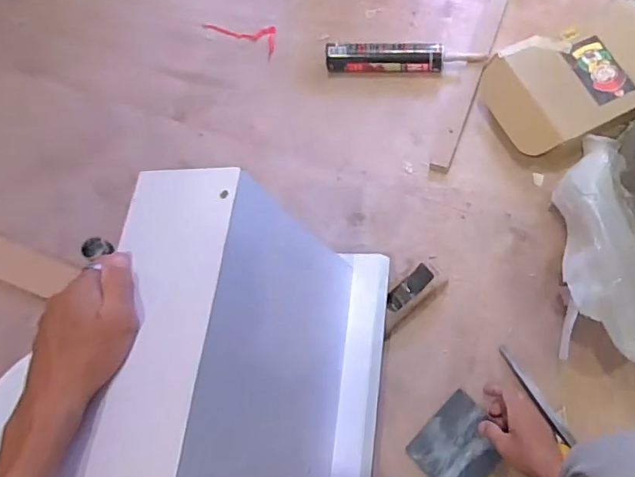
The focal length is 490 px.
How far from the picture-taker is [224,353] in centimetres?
42.3

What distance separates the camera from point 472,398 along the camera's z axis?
0.681m

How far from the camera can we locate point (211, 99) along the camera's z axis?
95.7 centimetres

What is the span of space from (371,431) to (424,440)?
8.6 cm

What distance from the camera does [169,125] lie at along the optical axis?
931 millimetres

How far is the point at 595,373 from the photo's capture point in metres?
0.659

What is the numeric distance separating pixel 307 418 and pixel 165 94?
2.182 feet

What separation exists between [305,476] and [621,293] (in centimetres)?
46.1

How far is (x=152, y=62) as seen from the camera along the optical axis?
100.6cm

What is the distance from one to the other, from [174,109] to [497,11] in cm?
64.3

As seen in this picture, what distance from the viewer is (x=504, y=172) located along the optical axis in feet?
2.608

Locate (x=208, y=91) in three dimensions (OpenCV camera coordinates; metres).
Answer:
(-0.191, -0.276, 0.964)

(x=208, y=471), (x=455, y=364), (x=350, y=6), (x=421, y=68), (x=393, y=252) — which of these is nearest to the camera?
(x=208, y=471)

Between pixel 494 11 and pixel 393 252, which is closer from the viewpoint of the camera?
pixel 393 252

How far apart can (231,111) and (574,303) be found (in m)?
0.688

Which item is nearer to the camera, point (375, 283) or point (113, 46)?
point (375, 283)

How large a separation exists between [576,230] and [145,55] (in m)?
0.860

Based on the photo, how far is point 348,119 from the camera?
0.895m

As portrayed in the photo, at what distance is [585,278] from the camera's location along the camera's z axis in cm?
62.0

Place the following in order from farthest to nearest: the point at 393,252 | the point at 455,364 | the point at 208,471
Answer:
the point at 393,252, the point at 455,364, the point at 208,471

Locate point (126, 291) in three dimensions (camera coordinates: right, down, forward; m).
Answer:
(-0.151, 0.044, 0.442)

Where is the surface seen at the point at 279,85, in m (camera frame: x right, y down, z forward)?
(-0.064, -0.293, 0.956)

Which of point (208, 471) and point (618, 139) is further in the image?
point (618, 139)
